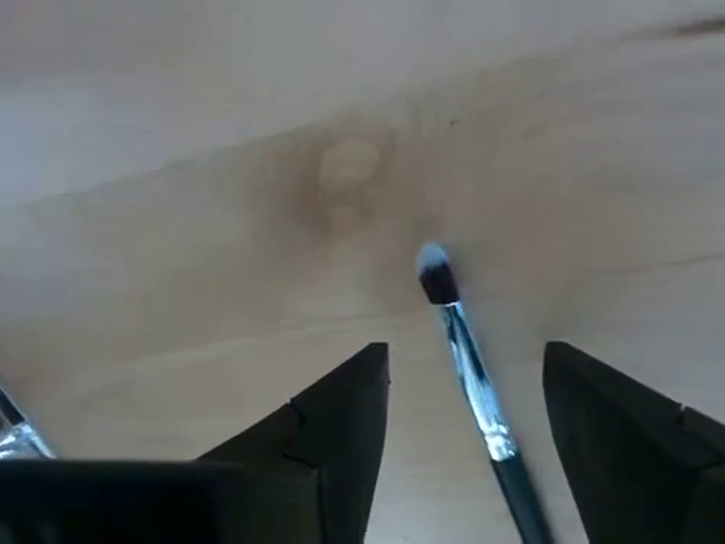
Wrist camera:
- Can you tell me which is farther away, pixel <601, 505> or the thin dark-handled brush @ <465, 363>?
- The thin dark-handled brush @ <465, 363>.
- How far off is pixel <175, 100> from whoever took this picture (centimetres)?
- 11.5 centimetres.
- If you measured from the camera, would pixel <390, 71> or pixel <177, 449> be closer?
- Pixel <390, 71>.
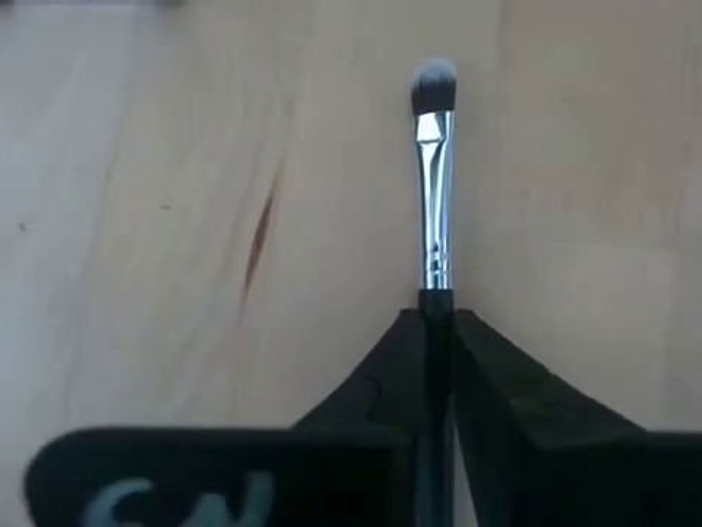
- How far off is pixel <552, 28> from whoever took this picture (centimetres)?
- 10.0 centimetres.
